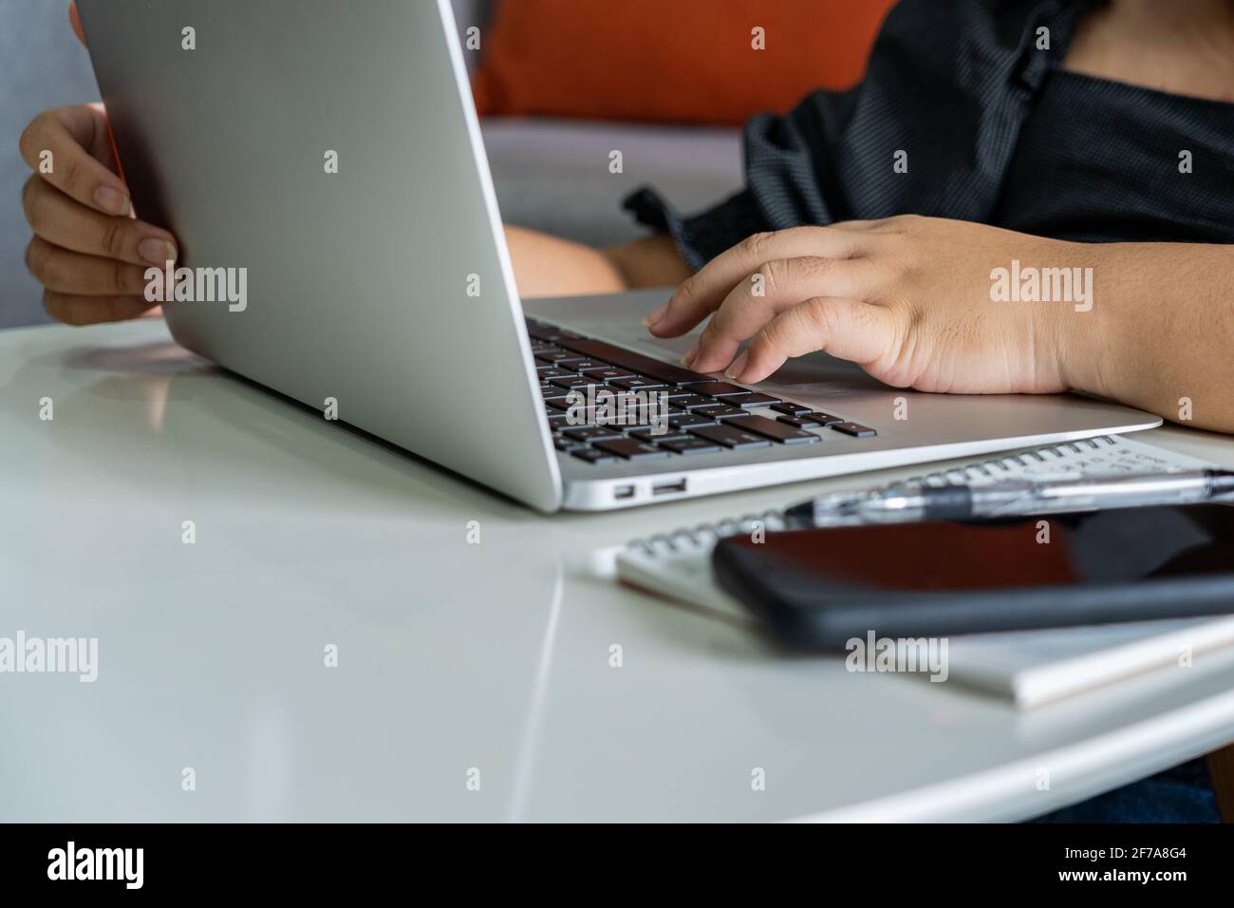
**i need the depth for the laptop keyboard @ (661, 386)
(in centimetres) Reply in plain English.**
The laptop keyboard @ (661, 386) sits about 78.7 centimetres away.

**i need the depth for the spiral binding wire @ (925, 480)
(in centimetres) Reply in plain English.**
The spiral binding wire @ (925, 480) sits about 68.8 centimetres away.

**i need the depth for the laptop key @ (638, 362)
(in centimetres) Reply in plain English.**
The laptop key @ (638, 362) sits about 83.1 centimetres away.

